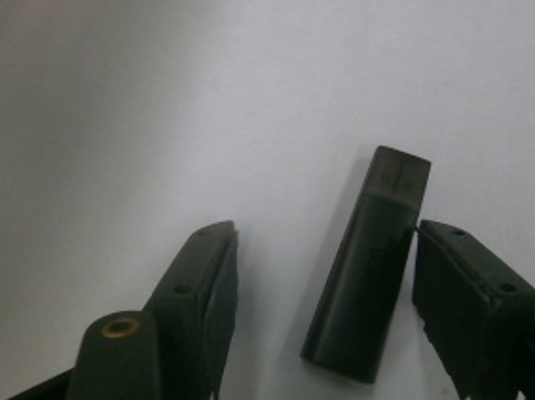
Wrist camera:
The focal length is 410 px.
How long is the small black rectangular block seen at (368, 275) please?
Approximately 6.1 cm.
Tell me how far into the scene the small black rectangular block seen at (368, 275) sits, measured from the camera.
Approximately 10.4 cm.
Hey, how wide's the small black rectangular block seen at (368, 275)?
Approximately 1.7 cm.
